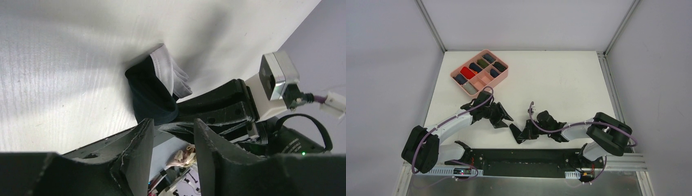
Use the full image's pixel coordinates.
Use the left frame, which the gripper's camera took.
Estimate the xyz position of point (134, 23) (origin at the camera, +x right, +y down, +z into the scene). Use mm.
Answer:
(-30, -56, 131)

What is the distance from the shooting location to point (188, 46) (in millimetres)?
199

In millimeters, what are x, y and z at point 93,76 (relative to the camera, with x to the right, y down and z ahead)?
(-66, -19, 141)

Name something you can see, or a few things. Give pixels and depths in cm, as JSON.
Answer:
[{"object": "underwear", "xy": [151, 96], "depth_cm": 17.7}]

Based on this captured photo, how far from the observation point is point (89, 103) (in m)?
0.161

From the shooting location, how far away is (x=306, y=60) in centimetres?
57.4

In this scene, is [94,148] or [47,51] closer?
[47,51]

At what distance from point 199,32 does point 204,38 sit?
17mm

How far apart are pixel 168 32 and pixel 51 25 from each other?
93mm

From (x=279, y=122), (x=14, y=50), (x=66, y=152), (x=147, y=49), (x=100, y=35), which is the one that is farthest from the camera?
(x=279, y=122)

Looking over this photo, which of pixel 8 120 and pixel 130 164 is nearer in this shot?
pixel 130 164

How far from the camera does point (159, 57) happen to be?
0.173 metres

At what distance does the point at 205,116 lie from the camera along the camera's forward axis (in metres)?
0.224

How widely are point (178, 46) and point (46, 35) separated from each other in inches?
4.63

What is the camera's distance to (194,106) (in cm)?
23.4

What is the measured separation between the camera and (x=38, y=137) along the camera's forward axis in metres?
0.150

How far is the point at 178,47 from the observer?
189 millimetres

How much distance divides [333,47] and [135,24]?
2.103 feet
